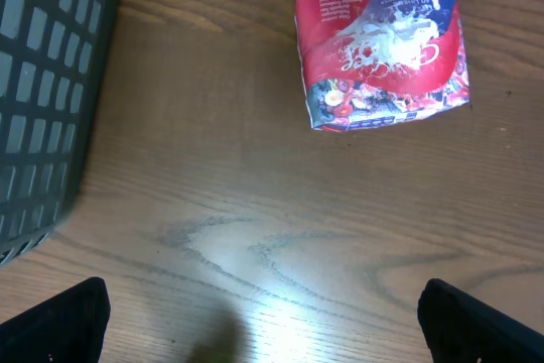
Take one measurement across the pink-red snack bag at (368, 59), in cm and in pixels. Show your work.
Physical size ≈ 13.3 cm
Edges: (303, 67), (464, 48)
Apparent size = √((464 - 303)² + (67 - 48)²) = 162 px
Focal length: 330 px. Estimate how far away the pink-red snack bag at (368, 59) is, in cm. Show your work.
Depth = focal length × physical size / apparent size = 330 × 13.3 / 162 = 27.1 cm
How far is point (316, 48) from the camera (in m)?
0.272
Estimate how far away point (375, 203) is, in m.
0.331
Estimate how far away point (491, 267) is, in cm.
32.8
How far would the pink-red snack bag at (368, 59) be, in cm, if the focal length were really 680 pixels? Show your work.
Depth = focal length × physical size / apparent size = 680 × 13.3 / 162 = 55.8 cm
